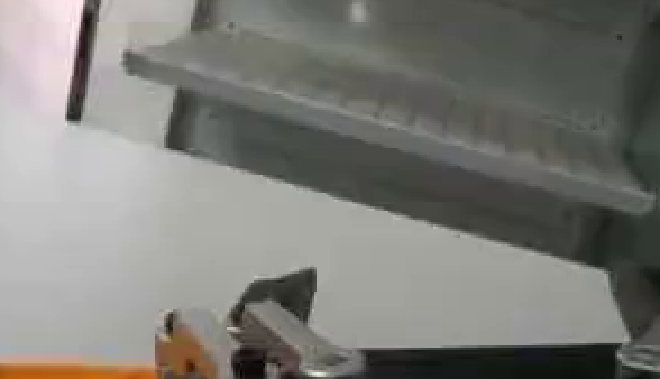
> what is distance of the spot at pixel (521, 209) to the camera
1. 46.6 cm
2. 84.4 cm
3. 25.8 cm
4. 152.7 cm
4
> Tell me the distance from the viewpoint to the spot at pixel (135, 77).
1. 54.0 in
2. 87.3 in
1
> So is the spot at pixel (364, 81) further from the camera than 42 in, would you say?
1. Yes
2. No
1
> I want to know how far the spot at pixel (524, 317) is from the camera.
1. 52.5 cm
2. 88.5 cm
1
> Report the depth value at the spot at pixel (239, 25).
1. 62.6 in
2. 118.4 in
1
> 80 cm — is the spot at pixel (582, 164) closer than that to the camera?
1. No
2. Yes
1
